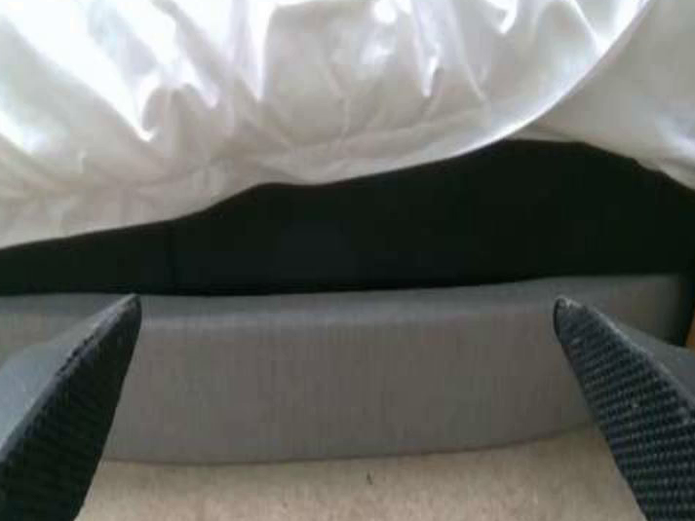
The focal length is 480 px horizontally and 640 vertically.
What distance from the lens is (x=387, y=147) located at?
42.0cm

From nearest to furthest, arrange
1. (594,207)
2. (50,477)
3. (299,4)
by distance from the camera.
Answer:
(50,477) → (299,4) → (594,207)

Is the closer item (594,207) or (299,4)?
(299,4)

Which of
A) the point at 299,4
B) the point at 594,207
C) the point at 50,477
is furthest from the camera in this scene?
the point at 594,207

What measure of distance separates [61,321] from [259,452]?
244 millimetres

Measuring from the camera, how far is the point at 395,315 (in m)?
0.471

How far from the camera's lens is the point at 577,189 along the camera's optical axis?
479 mm

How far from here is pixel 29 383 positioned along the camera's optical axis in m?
0.082

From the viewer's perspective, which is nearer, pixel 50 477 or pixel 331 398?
pixel 50 477

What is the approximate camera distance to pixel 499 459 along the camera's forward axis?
54.5cm

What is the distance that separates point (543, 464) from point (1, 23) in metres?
0.600

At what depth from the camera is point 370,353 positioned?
1.590 feet

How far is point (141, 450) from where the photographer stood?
527mm

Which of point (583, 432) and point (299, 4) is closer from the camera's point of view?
point (299, 4)

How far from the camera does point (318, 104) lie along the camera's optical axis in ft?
1.275

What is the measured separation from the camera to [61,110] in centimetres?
37.5

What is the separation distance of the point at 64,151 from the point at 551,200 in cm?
44.6

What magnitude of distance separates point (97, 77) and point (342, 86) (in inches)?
7.58

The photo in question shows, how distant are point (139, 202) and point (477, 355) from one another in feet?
1.153

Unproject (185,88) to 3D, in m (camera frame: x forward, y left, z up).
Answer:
(0.375, 0.128, 0.103)

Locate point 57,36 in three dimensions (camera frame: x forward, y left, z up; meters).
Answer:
(0.354, 0.223, 0.129)

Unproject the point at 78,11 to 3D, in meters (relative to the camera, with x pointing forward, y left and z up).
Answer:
(0.350, 0.203, 0.141)

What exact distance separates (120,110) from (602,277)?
0.479 metres
